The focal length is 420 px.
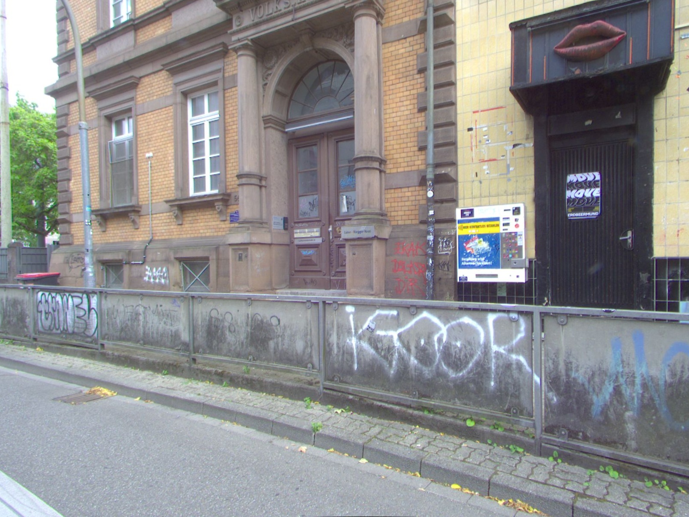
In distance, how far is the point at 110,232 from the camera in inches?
449

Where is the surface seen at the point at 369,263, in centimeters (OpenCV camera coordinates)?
(41, 8, 675)

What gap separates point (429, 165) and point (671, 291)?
3.54 m

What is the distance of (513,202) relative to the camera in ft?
19.9

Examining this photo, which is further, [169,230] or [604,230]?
[169,230]

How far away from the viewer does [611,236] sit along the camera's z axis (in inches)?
219

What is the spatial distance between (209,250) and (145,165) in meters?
3.25

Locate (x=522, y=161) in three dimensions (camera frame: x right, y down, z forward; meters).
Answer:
(2.57, -1.34, 5.99)

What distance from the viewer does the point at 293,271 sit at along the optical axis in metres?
8.77

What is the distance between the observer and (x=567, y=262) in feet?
19.1

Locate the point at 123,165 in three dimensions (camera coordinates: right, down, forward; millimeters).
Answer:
(-5699, -2312, 11264)

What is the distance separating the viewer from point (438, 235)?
647 centimetres

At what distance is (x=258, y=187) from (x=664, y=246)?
6598mm

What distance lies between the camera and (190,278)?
9685 millimetres

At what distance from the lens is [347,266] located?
711 centimetres

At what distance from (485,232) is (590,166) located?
5.43ft

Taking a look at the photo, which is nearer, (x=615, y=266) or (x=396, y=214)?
(x=615, y=266)

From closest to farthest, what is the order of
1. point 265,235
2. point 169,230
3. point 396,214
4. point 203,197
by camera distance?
point 396,214, point 265,235, point 203,197, point 169,230

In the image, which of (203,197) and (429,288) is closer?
(429,288)

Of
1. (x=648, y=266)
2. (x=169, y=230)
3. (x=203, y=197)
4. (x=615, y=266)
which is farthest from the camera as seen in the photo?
(x=169, y=230)

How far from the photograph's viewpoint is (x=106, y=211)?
1108 centimetres

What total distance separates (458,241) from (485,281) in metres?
0.73

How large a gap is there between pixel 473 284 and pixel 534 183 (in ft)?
5.32
